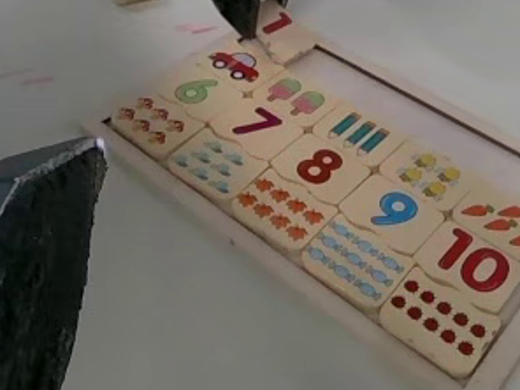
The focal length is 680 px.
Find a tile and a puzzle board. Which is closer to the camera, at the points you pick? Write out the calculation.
Tile: at (427, 313), depth ≈ 23.5 cm
Puzzle board: at (436, 234), depth ≈ 26.1 cm
Depths: 23.5 < 26.1
Answer: tile
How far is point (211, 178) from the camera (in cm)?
27.9
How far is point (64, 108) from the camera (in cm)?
31.2
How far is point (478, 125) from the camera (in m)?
0.312
